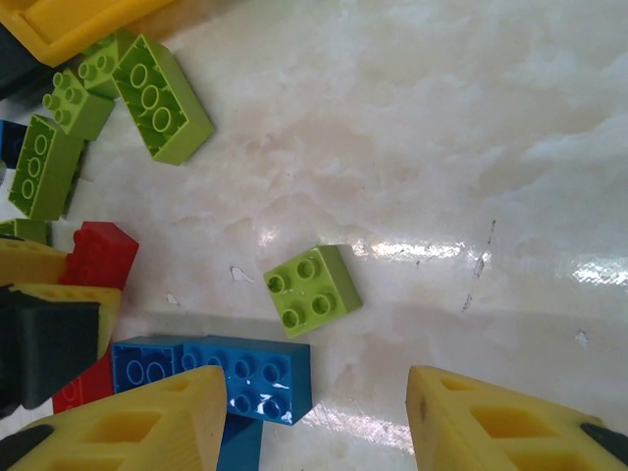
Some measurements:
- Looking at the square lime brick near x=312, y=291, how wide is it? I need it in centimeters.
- Probably around 3.6 cm.
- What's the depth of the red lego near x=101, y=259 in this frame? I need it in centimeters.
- 22.8 cm from the camera.
